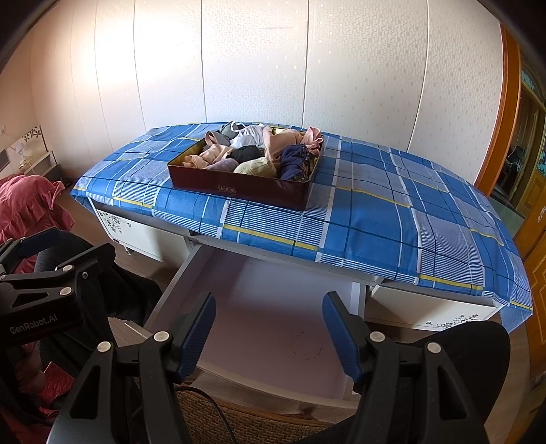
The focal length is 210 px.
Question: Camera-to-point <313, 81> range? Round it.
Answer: The depth is 48 cm.

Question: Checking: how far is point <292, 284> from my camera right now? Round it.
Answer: It's roughly 55 cm from the lens.

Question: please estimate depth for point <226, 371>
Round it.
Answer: 30 cm from the camera.

